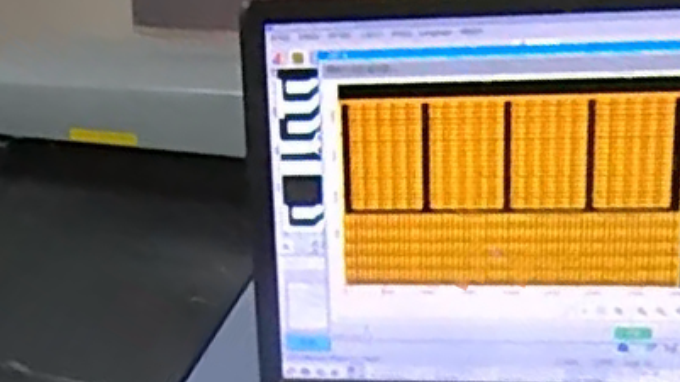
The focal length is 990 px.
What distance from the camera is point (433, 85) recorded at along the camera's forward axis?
0.691 m

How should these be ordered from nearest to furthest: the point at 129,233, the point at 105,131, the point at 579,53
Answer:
the point at 579,53 → the point at 129,233 → the point at 105,131

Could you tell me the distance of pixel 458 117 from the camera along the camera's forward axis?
0.697 meters

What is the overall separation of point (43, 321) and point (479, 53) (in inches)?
46.13

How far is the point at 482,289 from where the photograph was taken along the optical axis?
2.396 feet

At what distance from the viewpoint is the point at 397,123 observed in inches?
27.73

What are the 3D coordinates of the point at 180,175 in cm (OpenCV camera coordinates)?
(-34.2, -3.3, 211.1)

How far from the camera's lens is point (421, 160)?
0.710 metres

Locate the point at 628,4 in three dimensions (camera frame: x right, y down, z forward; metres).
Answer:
(0.192, -0.125, 0.675)

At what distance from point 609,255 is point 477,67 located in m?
0.165

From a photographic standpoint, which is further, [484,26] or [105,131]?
[105,131]

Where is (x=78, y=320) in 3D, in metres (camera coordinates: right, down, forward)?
(-0.435, 0.215, 1.629)

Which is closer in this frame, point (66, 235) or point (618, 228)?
point (618, 228)

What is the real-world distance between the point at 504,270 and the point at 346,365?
13.9cm

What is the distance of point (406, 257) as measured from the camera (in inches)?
28.68

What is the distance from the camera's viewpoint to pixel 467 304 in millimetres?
735

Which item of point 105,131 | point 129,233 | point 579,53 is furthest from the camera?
point 105,131

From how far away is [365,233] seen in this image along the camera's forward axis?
2.388 feet

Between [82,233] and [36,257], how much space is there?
0.310 ft

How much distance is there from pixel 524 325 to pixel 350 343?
129mm

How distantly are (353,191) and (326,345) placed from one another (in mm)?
122

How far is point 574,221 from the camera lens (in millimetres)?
709
